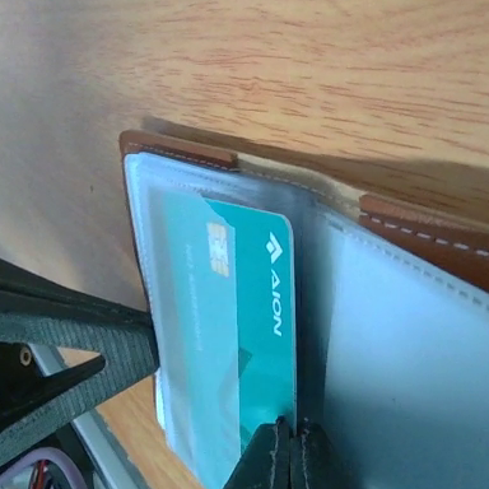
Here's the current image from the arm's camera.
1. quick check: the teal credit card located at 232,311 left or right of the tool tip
left
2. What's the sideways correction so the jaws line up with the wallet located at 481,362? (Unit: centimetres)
right: 2.7 cm
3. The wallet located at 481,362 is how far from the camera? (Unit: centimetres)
7.1 cm
